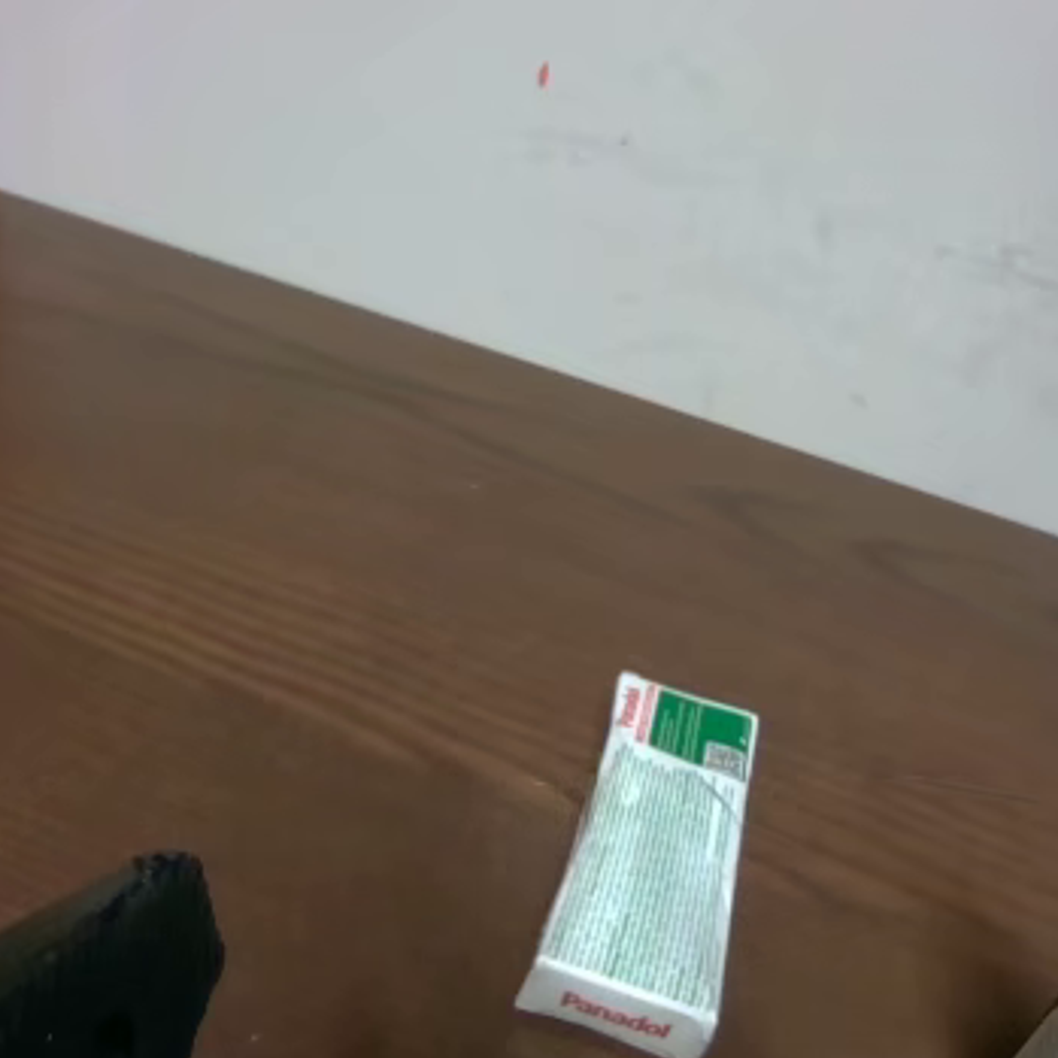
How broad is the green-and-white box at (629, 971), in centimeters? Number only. 4.6
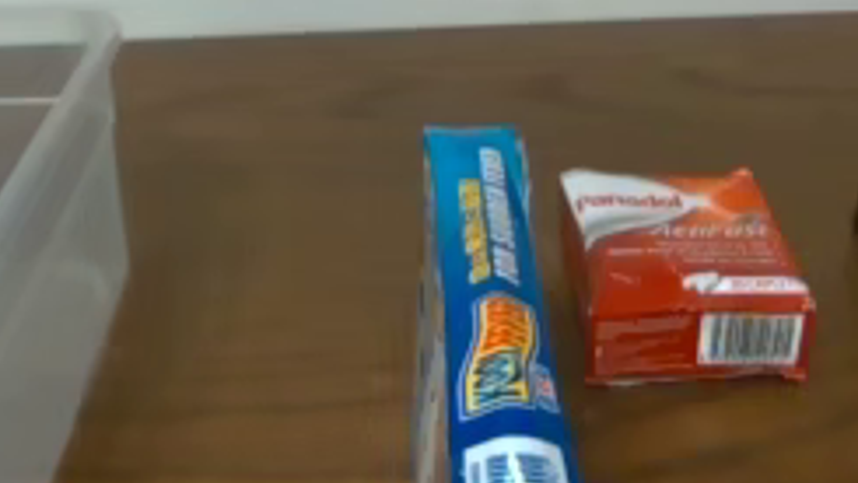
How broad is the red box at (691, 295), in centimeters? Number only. 7.0
